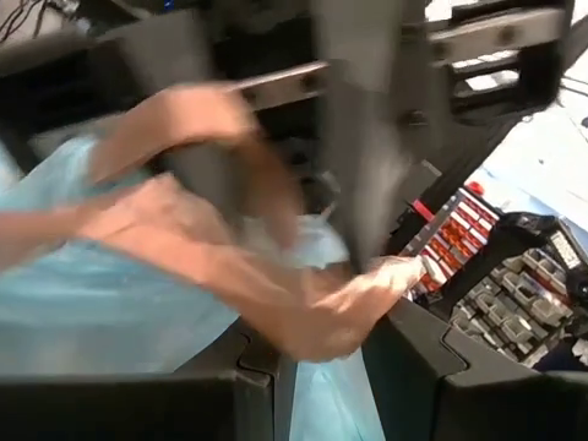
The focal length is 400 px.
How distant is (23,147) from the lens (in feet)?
0.433

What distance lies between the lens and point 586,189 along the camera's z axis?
3378 millimetres

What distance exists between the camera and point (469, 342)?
66 mm

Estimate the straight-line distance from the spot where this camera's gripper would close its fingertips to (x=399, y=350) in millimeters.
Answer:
39

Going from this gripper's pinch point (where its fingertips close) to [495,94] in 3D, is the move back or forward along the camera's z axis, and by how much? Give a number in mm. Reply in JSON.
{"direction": "forward", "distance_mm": 34}

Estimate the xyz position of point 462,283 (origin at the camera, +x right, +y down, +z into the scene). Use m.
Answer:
(0.350, 0.131, 0.820)

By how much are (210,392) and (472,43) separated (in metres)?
0.131

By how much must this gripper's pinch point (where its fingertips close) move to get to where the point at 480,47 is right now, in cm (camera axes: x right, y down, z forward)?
(4.9, -7.5, 1.6)

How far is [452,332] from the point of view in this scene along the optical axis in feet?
0.229

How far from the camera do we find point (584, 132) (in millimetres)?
3451

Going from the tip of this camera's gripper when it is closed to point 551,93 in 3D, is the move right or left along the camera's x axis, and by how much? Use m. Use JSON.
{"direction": "right", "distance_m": 0.078}

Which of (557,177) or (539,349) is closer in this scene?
(539,349)

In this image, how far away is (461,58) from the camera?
126 millimetres

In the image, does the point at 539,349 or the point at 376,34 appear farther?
the point at 539,349

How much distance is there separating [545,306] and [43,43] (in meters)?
2.733

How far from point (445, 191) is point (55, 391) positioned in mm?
722

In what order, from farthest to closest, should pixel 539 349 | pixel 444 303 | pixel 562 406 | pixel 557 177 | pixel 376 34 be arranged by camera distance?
pixel 557 177 > pixel 539 349 > pixel 444 303 > pixel 376 34 > pixel 562 406

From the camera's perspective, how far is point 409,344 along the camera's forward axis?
0.223ft

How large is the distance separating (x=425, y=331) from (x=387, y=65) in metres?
0.066

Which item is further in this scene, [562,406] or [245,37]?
[245,37]

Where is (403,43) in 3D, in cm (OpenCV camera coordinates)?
(2.9, -4.7, 10.5)

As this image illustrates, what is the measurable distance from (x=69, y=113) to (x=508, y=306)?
270.3 cm

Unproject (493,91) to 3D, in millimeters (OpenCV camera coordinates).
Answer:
(72, -47, 144)

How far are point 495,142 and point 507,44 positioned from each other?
616 millimetres

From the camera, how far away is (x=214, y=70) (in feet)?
0.431

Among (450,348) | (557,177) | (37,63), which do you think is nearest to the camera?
(450,348)

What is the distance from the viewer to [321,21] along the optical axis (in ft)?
0.335
